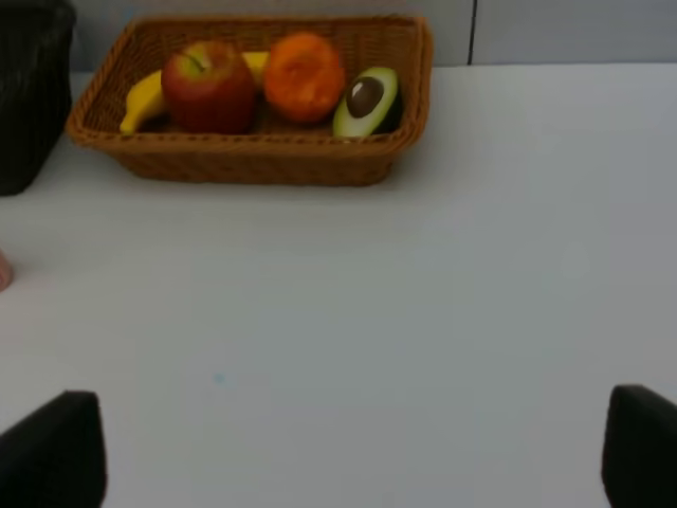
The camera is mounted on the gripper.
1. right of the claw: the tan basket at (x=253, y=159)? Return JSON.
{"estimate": false}
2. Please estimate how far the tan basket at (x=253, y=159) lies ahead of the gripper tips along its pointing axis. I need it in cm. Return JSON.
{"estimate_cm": 40.7}
